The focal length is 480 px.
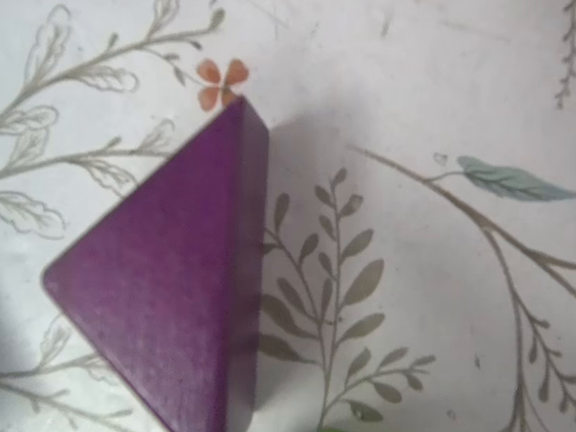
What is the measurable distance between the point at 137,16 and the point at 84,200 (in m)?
0.039

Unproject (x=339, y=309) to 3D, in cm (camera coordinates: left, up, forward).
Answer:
(-1.2, -1.9, 10.2)

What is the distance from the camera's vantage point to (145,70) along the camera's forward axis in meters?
0.109

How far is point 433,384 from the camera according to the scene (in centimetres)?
9.9

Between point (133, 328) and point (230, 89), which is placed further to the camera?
point (230, 89)

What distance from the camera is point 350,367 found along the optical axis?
101 mm

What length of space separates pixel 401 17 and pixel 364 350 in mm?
68

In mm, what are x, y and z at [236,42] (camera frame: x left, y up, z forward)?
(10, 35, 107)

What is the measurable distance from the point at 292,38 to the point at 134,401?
0.264 feet

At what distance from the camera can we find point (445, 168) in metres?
0.101

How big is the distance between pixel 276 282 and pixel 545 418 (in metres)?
0.065

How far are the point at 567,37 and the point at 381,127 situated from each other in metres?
0.045

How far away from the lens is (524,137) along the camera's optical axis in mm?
99

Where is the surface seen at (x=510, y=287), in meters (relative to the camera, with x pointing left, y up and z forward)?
(-0.049, -0.015, 0.098)

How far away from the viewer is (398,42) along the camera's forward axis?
10.3 centimetres

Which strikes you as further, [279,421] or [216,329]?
[279,421]

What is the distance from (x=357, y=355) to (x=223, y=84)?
62 mm

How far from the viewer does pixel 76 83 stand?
0.364 ft

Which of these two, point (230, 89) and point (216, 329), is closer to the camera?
point (216, 329)

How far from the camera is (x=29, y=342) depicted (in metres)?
0.110

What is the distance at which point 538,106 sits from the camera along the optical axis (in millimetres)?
99
